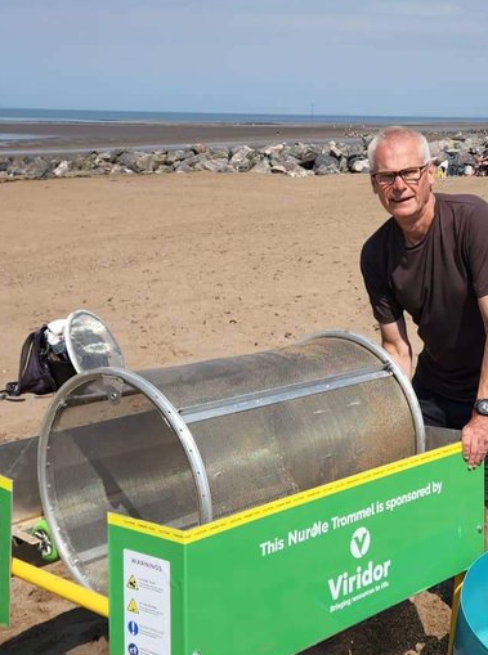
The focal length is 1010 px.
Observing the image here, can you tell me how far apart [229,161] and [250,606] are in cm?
2795

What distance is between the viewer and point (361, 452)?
349 cm

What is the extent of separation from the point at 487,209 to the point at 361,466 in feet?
3.36

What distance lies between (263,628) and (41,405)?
4.55 meters

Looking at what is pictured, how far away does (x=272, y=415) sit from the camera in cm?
326

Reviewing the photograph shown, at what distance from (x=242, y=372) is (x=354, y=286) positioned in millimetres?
7429

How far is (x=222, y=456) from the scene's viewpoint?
3.05 m

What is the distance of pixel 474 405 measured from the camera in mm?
3639

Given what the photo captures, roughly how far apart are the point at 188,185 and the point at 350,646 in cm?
1945

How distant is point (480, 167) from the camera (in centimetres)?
2408

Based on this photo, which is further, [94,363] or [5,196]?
[5,196]

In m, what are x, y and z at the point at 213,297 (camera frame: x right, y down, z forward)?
(-0.29, -0.29, 10.25)

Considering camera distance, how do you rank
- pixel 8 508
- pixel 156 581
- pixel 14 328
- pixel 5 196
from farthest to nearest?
1. pixel 5 196
2. pixel 14 328
3. pixel 8 508
4. pixel 156 581

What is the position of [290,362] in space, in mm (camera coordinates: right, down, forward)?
(165, 123, 3556)

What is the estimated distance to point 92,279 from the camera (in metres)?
11.2

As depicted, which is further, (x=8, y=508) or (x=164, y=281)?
(x=164, y=281)

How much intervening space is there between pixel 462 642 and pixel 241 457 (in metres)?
1.13

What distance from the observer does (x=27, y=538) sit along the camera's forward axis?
138 inches

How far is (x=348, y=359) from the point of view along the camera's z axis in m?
3.73

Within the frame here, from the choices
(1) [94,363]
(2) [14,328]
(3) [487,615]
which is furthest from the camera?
(2) [14,328]

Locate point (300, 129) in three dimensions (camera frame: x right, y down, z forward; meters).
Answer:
(4.32, -14.69, 76.10)

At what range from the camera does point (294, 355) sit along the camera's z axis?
11.9ft

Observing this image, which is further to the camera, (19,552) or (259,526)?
(19,552)
